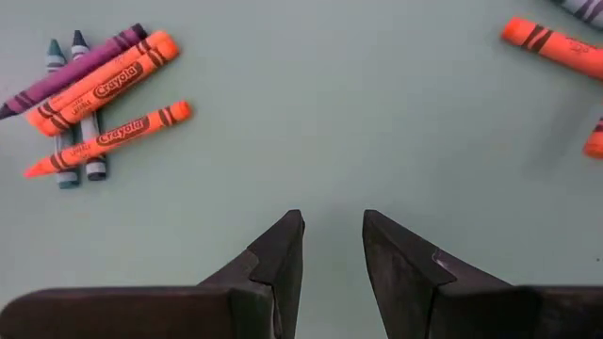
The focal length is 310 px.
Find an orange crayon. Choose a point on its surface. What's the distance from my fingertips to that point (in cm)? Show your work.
Where the fingertips would meet: at (332, 224), depth ≈ 11.0 cm
Orange crayon: at (162, 118), depth ≈ 15.2 cm
Forward = object depth - fingertip depth = 15.2 - 11.0 = 4.2 cm
Right of the fingertips ≈ -8.1 cm
Down from the fingertips ≈ -4.6 cm
Total distance = √(forward² + right² + down²) = √(4.2² + (-8.1)² + (-4.6)²) = 10.2 cm
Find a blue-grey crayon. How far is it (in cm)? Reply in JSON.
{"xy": [89, 123], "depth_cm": 16.3}
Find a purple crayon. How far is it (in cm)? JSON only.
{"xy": [59, 79], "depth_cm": 16.3}
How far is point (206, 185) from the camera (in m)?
0.150
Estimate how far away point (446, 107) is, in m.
0.128
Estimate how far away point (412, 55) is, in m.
0.134
